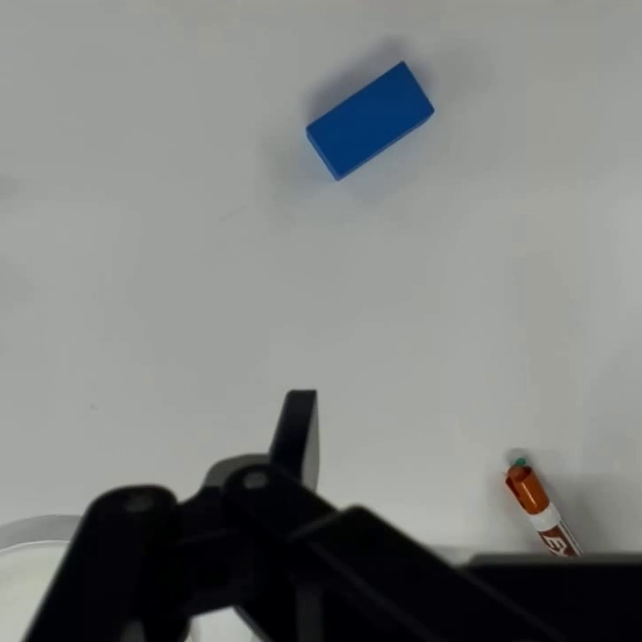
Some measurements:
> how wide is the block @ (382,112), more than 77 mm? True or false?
false
